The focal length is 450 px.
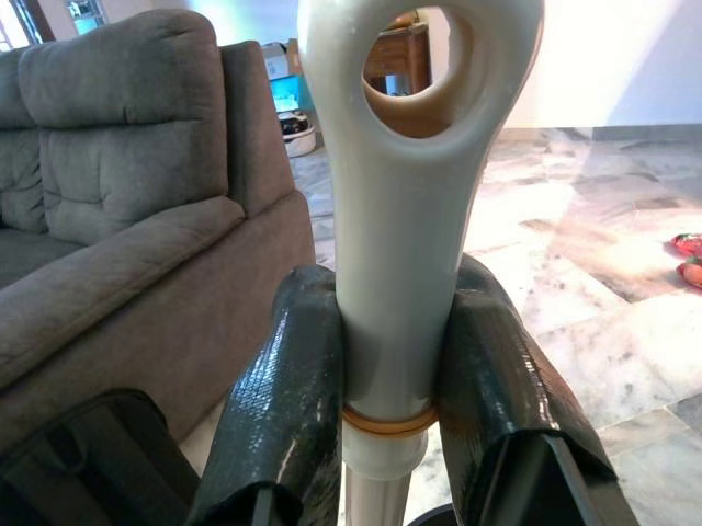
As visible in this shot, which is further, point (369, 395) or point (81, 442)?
point (81, 442)

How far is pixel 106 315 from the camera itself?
79.5 centimetres

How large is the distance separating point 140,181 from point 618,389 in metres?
1.11

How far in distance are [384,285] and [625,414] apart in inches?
40.94

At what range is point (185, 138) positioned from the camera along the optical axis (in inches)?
35.41

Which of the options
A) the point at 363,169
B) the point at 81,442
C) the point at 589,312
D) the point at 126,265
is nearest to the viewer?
the point at 363,169

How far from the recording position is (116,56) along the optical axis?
0.90m

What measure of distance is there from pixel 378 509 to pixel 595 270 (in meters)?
1.39

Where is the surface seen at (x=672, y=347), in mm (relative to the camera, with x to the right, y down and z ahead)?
(732, 202, 1015)

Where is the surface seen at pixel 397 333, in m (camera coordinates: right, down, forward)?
(0.007, 0.012, 0.074)

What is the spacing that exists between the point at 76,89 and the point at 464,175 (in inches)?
46.86

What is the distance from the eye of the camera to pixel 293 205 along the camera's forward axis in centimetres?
109.6

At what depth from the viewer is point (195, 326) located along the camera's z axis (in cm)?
89.0

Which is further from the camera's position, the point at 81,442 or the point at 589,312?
the point at 589,312

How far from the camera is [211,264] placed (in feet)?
2.96

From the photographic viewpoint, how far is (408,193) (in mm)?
61

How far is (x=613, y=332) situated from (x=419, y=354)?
3.930ft

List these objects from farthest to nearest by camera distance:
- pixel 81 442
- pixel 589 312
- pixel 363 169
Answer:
pixel 589 312 > pixel 81 442 > pixel 363 169

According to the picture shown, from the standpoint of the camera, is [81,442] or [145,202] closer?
[81,442]

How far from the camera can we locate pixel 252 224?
3.268ft

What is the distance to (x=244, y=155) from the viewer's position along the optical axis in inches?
38.81

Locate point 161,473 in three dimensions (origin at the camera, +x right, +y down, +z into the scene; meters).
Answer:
(-0.325, 0.363, 0.752)

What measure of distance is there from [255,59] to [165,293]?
0.53m
